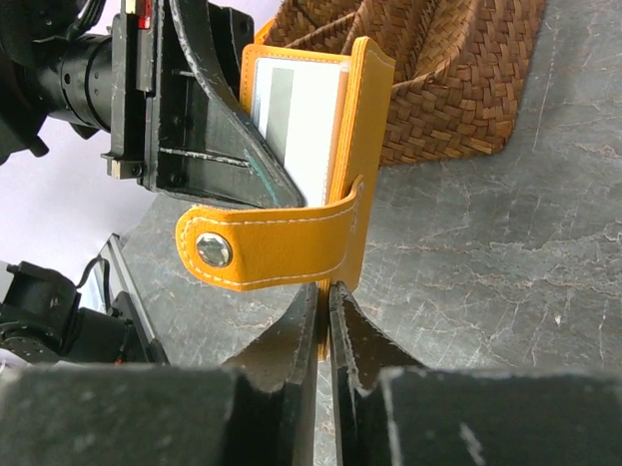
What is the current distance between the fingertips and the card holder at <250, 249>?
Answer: 4.9 centimeters.
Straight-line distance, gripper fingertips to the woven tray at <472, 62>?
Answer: 17.7 centimeters.
